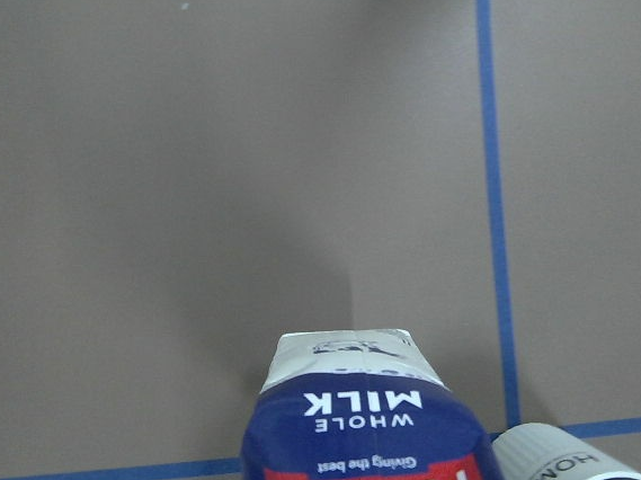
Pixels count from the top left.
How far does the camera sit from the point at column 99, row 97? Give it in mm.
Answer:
roughly 356 millimeters
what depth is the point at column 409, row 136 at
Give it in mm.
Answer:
roughly 362 millimeters
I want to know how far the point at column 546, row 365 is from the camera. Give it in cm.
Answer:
roughly 35.7 centimeters
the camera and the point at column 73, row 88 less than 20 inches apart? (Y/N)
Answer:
Y
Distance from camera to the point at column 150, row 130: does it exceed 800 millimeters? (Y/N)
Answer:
N
